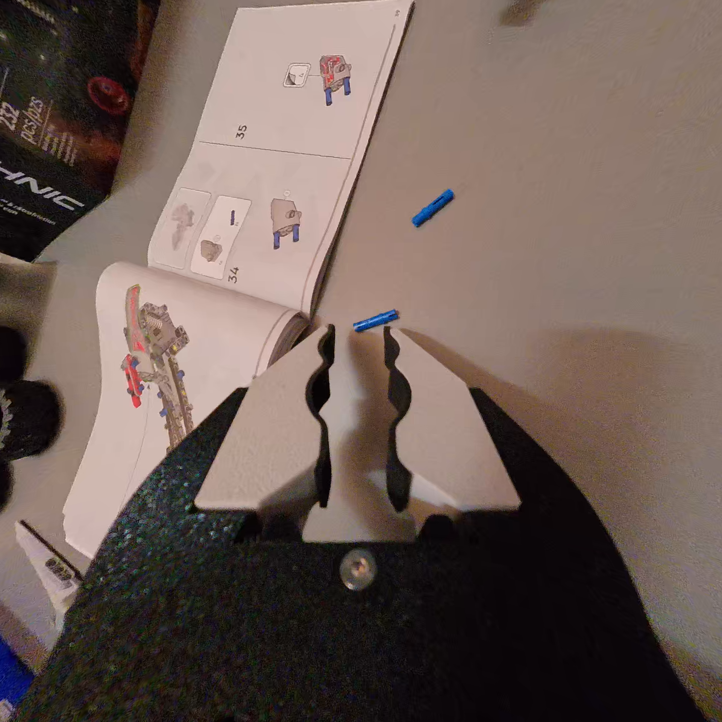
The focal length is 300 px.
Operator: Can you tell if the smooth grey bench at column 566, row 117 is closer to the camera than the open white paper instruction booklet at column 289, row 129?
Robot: yes
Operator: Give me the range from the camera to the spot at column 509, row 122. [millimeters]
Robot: around 157 mm
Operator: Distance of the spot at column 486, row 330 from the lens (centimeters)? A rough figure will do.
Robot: around 15 cm
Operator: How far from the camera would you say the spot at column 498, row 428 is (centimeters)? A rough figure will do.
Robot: around 8 cm
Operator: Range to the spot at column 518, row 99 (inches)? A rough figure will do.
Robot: around 6 in
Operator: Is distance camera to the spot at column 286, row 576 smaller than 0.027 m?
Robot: no
